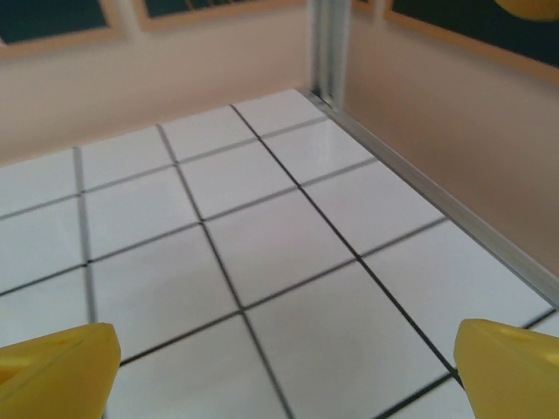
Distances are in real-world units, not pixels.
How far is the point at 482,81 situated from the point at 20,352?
1.207ft

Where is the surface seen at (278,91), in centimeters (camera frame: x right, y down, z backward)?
(-0.1, -17.9, -50.5)

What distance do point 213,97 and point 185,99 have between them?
0.038 meters

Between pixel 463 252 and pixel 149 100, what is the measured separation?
39.4 cm

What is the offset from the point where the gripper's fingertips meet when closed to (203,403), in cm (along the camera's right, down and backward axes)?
(-4.7, 7.9, -11.0)

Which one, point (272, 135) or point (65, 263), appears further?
point (272, 135)

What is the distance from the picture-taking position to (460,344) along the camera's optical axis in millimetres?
91

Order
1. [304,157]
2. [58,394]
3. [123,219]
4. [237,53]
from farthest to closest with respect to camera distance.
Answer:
[237,53], [304,157], [123,219], [58,394]

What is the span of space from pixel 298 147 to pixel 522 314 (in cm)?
25.6

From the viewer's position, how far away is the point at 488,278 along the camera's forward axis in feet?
0.836

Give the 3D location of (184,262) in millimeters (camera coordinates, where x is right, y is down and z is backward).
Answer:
(-77, 40, -280)

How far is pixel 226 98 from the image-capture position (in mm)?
477

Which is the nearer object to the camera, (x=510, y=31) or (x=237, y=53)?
(x=510, y=31)

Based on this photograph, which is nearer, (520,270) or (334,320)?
(334,320)

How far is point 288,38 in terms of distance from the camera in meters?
0.475

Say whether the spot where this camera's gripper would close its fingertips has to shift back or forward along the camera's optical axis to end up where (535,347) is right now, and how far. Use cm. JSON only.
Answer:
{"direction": "back", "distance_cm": 2.1}

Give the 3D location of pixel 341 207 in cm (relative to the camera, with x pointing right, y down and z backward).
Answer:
(5.6, -0.5, -31.5)

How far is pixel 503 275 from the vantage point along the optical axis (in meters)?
0.255

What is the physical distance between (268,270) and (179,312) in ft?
0.238

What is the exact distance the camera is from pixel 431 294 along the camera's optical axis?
247 millimetres

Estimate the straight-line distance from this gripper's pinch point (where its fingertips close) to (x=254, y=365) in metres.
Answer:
0.141

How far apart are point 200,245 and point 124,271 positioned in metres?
0.063

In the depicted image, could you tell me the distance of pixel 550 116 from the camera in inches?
10.46

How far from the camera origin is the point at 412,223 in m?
0.298

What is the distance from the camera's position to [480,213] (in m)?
0.346

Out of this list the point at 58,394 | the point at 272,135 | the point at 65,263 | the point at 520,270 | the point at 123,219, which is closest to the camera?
the point at 58,394

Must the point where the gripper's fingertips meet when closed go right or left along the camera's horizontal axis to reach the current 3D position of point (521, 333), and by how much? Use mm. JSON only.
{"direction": "right", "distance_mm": 53}
